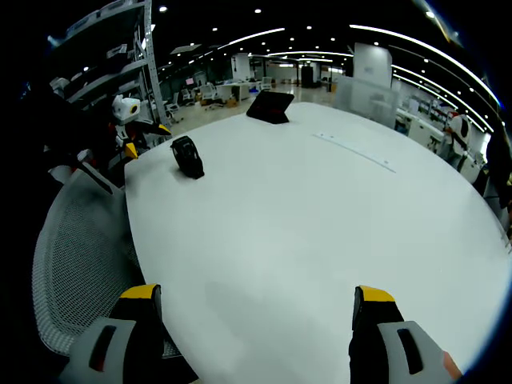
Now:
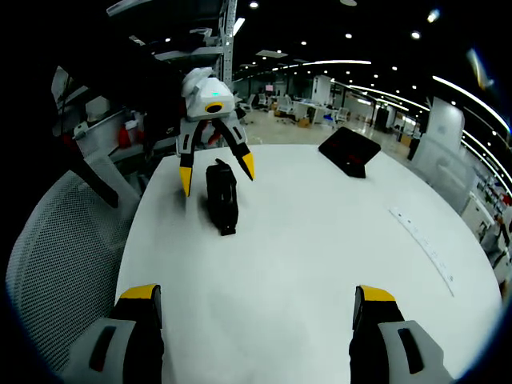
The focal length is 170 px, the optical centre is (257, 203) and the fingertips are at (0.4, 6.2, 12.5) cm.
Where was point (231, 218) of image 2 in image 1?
[199, 167]
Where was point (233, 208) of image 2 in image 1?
[198, 161]
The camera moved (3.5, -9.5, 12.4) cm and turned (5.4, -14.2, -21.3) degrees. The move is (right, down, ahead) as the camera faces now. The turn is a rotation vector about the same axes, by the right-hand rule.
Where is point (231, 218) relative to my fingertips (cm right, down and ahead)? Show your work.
In image 1: (199, 167)
Lens distortion: too large to triangulate
Depth by eye ≈ 26.5 cm
Right of the camera = (x - centre x) × depth / focal length = (231 - 257) × 26.5 / 170 = -4.1 cm
Down from the camera = (y - centre y) × depth / focal length = (218 - 203) × 26.5 / 170 = 2.3 cm
Offset = (right, down, depth) - fingertips = (-4.1, 2.3, 26.5) - (0.4, 6.2, 12.5) = (-4.5, -3.9, 14.0) cm
Between the fingers? no
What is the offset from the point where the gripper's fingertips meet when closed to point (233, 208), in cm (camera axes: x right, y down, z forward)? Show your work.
In image 1: (198, 161)
Lens distortion: too large to triangulate
Depth by eye ≈ 26.4 cm
Right of the camera = (x - centre x) × depth / focal length = (233 - 257) × 26.4 / 170 = -3.7 cm
Down from the camera = (y - centre y) × depth / focal length = (208 - 203) × 26.4 / 170 = 0.8 cm
Offset = (right, down, depth) - fingertips = (-3.7, 0.8, 26.4) - (0.4, 6.2, 12.5) = (-4.1, -5.4, 13.9) cm
Between the fingers? no
